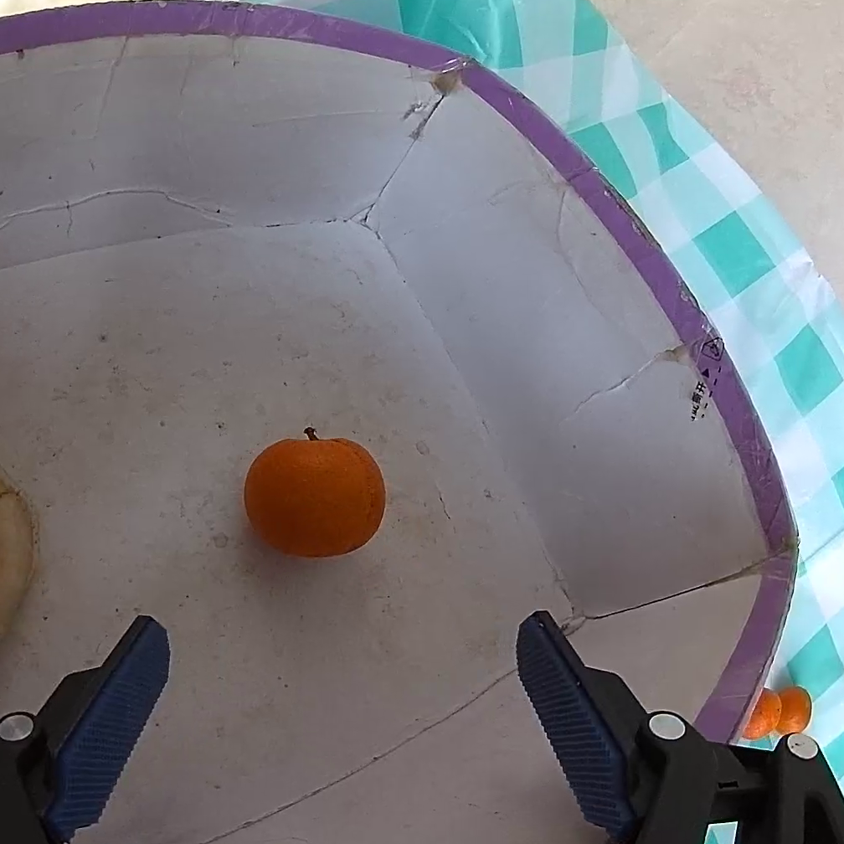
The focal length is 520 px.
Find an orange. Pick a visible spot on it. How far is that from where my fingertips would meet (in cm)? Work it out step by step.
Where the fingertips would meet: pixel (351, 629), depth ≈ 12.9 cm
Orange: pixel (313, 496), depth ≈ 15.2 cm
Forward = object depth − fingertip depth = 15.2 − 12.9 = 2.3 cm
Right of the fingertips ≈ -1.1 cm
Down from the fingertips ≈ -3.4 cm
Straight-line distance = √(forward² + right² + down²) = √(2.3² + (-1.1)² + (-3.4)²) = 4.2 cm
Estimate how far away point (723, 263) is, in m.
0.297
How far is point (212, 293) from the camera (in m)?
0.210
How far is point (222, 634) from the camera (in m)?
0.163
